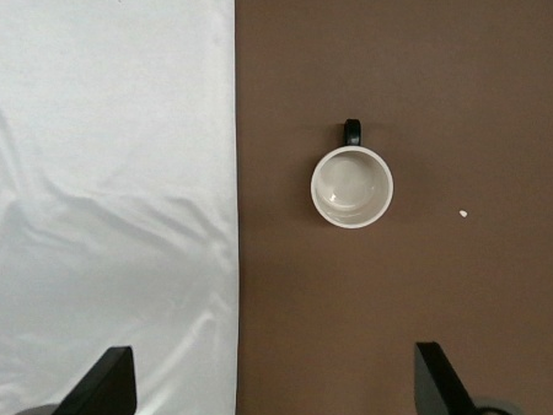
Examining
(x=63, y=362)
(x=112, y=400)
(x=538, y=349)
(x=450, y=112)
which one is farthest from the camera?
(x=63, y=362)

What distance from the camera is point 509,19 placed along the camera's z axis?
58.1 centimetres

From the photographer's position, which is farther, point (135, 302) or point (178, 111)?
point (135, 302)

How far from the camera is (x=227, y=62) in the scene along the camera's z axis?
0.612m

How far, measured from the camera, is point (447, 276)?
0.642 meters

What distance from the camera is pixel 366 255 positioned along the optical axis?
0.645 meters

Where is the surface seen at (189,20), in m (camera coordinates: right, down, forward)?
(-0.111, -0.242, 0.606)

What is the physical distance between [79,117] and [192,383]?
395 millimetres

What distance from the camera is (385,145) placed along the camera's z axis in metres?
0.620

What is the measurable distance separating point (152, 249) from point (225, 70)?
10.20 inches

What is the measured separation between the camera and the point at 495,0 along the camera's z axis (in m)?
0.578

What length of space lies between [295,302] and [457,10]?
44.3cm

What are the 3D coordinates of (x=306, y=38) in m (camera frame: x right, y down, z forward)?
(0.039, -0.219, 0.602)

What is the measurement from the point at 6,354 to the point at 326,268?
18.18 inches

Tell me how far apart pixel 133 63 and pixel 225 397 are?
47.2 centimetres

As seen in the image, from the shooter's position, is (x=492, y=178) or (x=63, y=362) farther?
(x=63, y=362)

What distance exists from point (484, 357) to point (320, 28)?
0.503 metres

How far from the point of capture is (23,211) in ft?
2.170

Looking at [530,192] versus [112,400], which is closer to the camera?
[112,400]

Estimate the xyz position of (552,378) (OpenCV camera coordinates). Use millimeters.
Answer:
(389, 242, 656)

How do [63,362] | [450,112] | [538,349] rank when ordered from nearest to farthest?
[450,112]
[538,349]
[63,362]

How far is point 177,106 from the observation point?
24.63 inches

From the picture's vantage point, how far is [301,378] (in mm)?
678
